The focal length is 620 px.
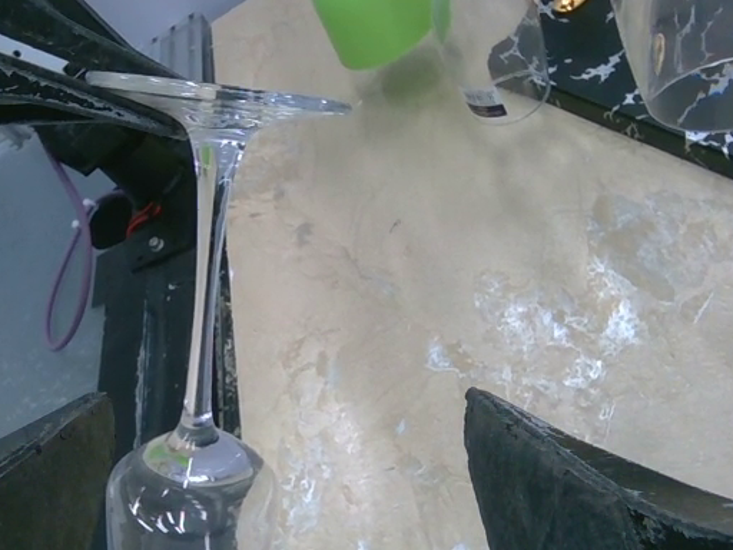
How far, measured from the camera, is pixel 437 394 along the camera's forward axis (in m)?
0.370

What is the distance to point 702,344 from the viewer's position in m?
0.328

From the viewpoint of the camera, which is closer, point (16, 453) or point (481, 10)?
point (16, 453)

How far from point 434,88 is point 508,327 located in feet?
0.758

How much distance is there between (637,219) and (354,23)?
0.778ft

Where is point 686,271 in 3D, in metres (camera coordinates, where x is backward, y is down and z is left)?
(-0.351, -0.001, -0.169)

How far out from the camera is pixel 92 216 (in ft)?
2.059

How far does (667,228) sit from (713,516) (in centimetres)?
32.5

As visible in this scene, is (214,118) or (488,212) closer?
(214,118)

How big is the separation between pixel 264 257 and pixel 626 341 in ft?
0.887

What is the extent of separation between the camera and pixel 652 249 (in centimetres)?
36.6

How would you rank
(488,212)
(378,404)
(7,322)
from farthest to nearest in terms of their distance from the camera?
(7,322) → (488,212) → (378,404)

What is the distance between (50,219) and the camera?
670 millimetres

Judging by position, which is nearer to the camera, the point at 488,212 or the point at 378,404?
the point at 378,404

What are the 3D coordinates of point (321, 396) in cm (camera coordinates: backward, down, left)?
(-40.2, 7.9, 3.0)

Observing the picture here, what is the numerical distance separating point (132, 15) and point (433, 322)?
24.08 inches

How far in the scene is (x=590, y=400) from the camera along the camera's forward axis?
1.095 feet

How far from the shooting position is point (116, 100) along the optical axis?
0.532 feet

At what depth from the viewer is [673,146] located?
387 mm

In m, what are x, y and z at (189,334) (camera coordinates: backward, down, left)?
(-0.481, 0.047, 0.141)

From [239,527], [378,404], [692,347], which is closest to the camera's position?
[239,527]

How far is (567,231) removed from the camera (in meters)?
0.393

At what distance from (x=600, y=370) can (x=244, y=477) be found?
215mm
